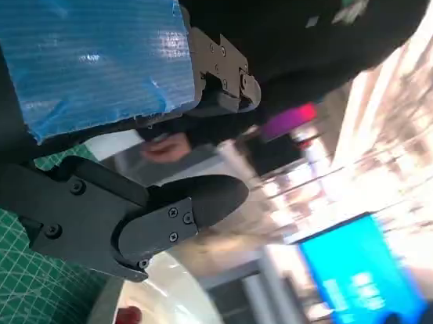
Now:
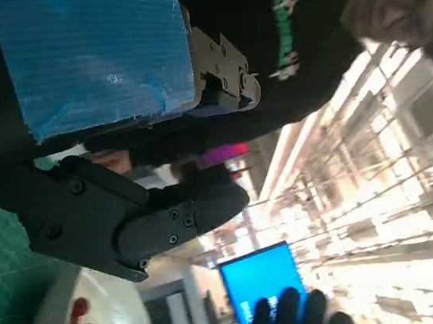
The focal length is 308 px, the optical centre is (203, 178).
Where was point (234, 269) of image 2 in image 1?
[315, 245]
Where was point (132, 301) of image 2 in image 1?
[197, 297]
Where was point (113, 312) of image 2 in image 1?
[178, 312]
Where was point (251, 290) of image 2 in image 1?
[337, 267]
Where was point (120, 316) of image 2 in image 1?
[185, 315]
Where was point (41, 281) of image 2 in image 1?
[92, 287]
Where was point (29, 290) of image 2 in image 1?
[77, 300]
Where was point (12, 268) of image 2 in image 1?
[54, 278]
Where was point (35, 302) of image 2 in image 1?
[86, 312]
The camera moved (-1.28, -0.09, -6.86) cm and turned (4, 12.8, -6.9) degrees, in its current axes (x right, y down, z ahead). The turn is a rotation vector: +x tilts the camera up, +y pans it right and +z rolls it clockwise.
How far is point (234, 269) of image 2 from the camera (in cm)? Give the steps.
Match in image 1: (315, 245)
Lens distortion: small
With the camera's turn undone = (315, 245) rotated by (-4, -12.8, 6.9) degrees = (234, 273)
Parallax in y = 273 - 269 = 4 px, too small to triangulate
Depth by eye ≈ 150.7 cm
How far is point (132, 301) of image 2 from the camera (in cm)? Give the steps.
Match in image 1: (197, 297)
Lens distortion: small
With the camera's turn undone = (197, 297) rotated by (-4, -12.8, 6.9) degrees = (109, 321)
Parallax in x = 109 - 132 = -23 px
Pixels from centre = 109 - 203 = -94 px
Depth = (focal length * move right - pixels from centre * move ahead) / parallax = (308 * (-1.28) - (-94) * (-6.86)) / (-23) = (-394.24 - 644.84) / (-23) = -1039.08 / (-23) = 45.2 cm
